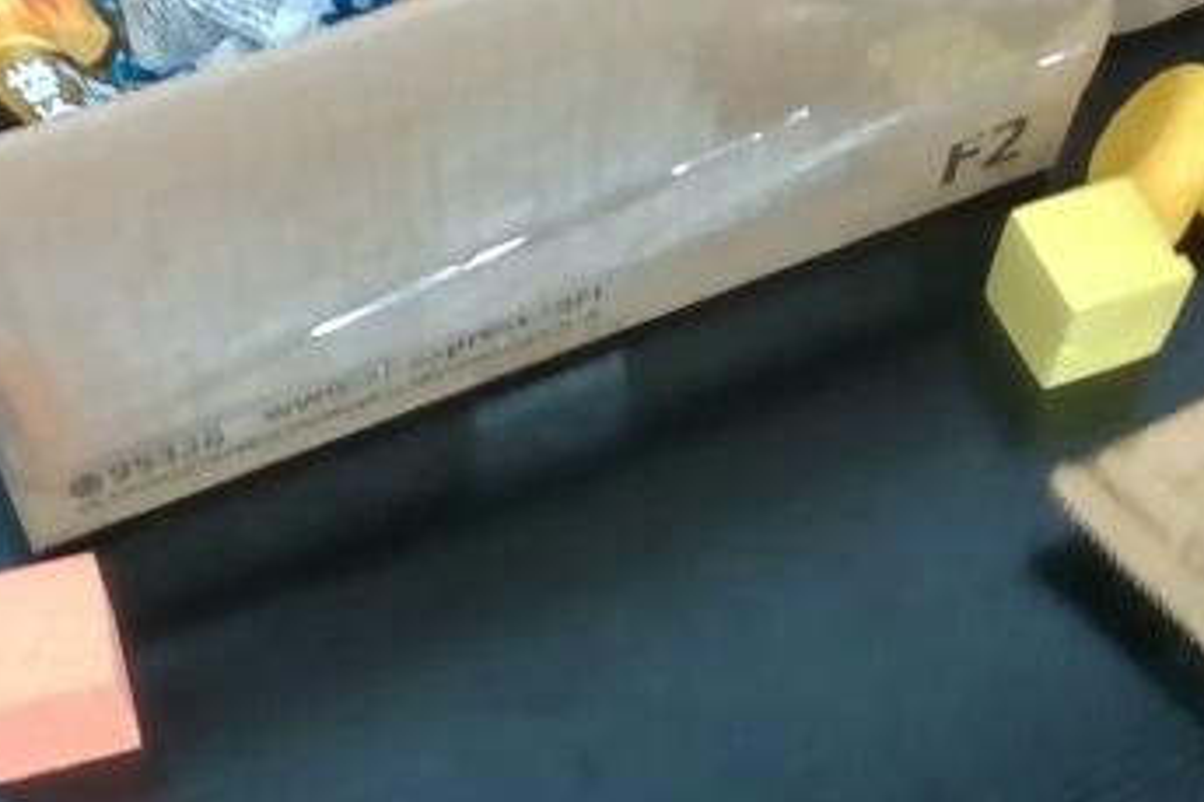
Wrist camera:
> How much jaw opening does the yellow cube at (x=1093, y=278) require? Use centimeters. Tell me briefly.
Maybe 4.9 cm.
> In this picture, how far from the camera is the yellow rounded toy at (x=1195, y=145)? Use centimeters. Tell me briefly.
Somewhere near 59.2 cm.
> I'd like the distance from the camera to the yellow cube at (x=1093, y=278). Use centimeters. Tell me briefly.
About 56.4 cm.
